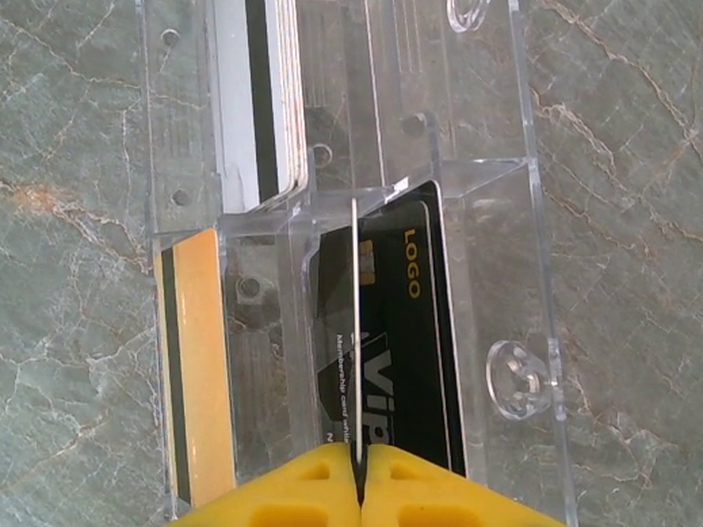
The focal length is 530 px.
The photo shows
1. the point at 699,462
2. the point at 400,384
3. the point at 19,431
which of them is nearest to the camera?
the point at 400,384

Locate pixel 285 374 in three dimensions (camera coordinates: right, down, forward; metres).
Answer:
(-0.025, 0.041, 0.197)

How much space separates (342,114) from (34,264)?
0.126 meters

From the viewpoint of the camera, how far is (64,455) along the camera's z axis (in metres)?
0.186

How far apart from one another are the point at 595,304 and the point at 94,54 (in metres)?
0.221

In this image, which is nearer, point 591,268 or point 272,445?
point 272,445

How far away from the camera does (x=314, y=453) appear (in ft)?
0.282

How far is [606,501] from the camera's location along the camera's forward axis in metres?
0.209

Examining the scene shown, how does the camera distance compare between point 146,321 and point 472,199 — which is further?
point 472,199

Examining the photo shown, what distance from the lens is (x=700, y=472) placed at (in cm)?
21.5

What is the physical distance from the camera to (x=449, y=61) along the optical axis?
0.219 metres

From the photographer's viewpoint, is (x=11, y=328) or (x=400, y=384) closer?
(x=400, y=384)

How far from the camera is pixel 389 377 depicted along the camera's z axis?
0.394ft

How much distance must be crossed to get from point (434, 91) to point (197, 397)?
0.150 meters

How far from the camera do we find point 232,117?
15.7 centimetres

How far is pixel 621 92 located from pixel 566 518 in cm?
18.1

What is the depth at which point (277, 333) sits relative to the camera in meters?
0.199

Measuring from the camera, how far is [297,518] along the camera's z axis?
6.9cm

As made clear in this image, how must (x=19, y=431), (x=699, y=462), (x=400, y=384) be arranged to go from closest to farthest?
(x=400, y=384) → (x=19, y=431) → (x=699, y=462)

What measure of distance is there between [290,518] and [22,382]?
0.159 meters

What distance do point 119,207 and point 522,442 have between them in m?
0.179

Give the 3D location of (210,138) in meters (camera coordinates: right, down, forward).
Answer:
(-0.054, -0.047, 0.203)

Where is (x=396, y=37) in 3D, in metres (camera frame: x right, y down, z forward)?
(0.018, -0.093, 0.217)
